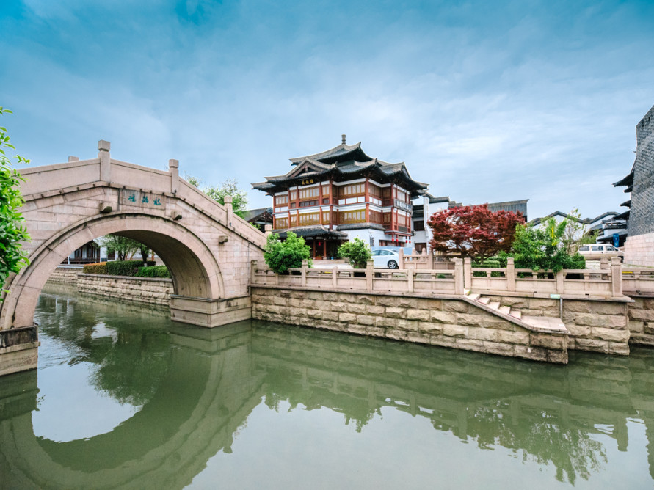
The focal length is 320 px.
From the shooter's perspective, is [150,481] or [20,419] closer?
[150,481]

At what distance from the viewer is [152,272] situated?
18.7 metres

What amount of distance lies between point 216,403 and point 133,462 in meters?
1.98

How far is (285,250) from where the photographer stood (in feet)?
40.2

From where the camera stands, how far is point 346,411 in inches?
239

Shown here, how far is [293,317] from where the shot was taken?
1230 centimetres

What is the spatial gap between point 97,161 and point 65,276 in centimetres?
2695

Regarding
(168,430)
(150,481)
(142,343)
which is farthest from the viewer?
(142,343)

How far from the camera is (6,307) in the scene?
7.33 metres

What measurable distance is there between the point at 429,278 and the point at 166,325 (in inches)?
412

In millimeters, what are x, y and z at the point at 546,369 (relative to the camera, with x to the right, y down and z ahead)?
(5204, 2943, 7441)

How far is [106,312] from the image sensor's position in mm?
16230

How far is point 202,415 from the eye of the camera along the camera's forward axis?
6091 mm

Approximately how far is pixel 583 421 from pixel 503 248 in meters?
9.85

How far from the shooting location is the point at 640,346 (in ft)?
28.6

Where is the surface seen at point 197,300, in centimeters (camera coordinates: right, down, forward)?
(-513, 219, 1268)

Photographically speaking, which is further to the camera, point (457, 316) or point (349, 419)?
point (457, 316)

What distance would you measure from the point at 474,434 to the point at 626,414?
3.06 metres

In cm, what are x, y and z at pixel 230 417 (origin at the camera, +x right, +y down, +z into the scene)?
(-183, 325, 604)

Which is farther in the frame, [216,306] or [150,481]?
[216,306]

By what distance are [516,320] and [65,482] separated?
9.21 m

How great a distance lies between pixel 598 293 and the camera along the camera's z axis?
817 cm

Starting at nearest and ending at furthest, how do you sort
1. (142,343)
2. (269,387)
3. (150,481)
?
(150,481) → (269,387) → (142,343)
